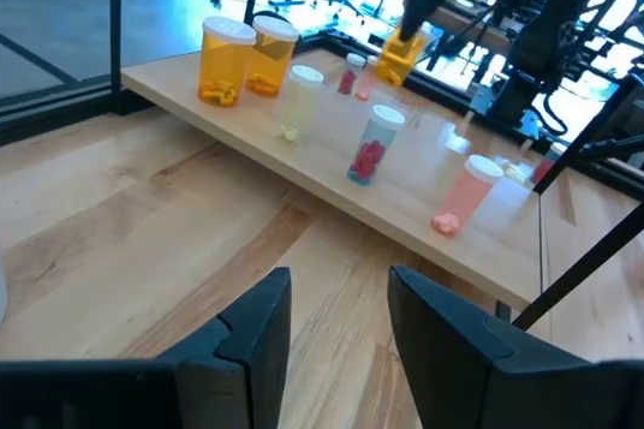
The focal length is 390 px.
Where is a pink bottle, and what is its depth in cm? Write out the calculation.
Position in the image: (483, 172)
Edge pixels: (437, 230), (490, 160)
Apparent span = sqrt((490 - 437)^2 + (230 - 160)^2) = 88 px
True span ≈ 6.4 cm
Depth = focal length * true span / apparent span = 390 * 6.4 / 88 = 28.4 cm
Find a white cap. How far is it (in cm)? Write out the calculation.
Position in the image: (221, 27)
Edge pixels: (203, 22), (255, 38)
Apparent span = sqrt((255 - 203)^2 + (38 - 22)^2) = 54 px
True span ≈ 4.3 cm
Depth = focal length * true span / apparent span = 390 * 4.3 / 54 = 31.1 cm
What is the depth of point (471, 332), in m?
0.067
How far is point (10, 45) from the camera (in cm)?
213.7
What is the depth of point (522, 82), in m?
0.637
